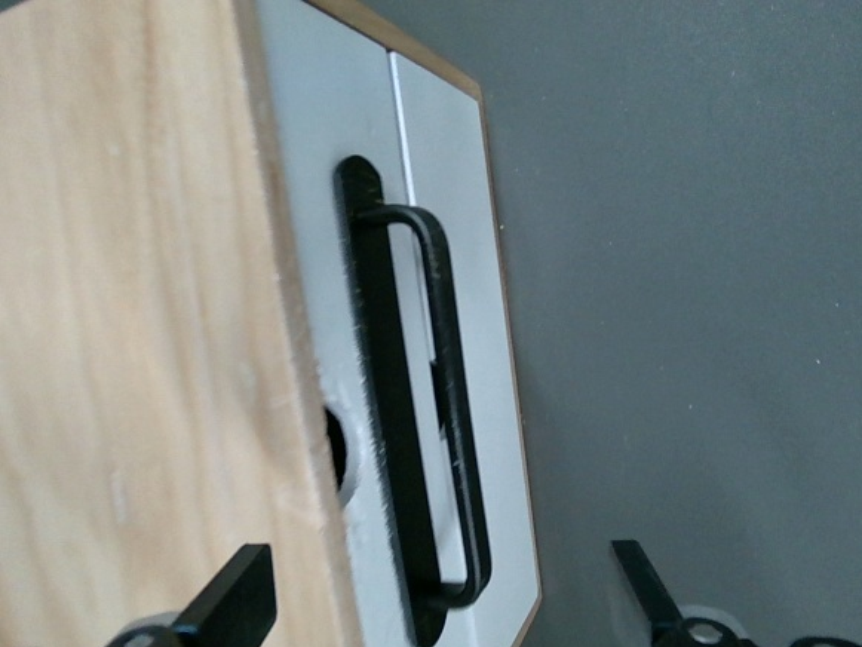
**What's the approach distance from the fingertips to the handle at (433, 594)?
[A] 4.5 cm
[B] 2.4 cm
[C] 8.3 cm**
C

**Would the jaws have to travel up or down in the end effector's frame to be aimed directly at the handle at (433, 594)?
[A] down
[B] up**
A

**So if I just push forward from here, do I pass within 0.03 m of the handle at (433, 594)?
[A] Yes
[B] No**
B

